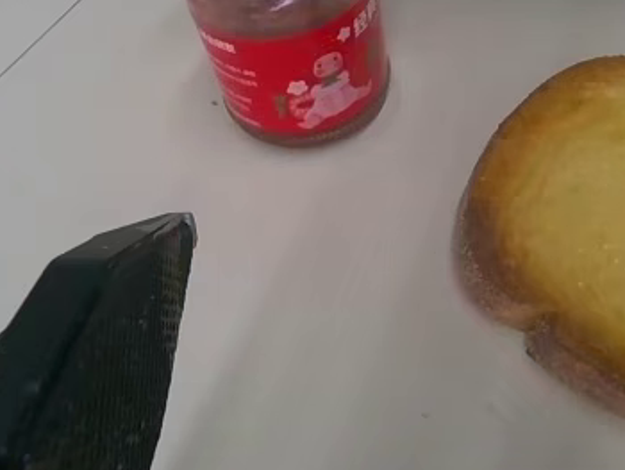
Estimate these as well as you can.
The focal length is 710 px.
* **more distant: the spot at <281, 220> or the spot at <499, 440>:** The spot at <281, 220>.
* **nearer the camera, the spot at <511, 243> or the spot at <490, 120>:** The spot at <511, 243>.
* **spatial distance the spot at <584, 338> to the spot at <281, 220>:** 0.10 m.
* **the spot at <584, 338> camera depth:** 0.17 m.
* **the spot at <109, 125> observed depth:** 0.25 m.
* **d(the spot at <499, 440>, the spot at <490, 120>):** 0.10 m.
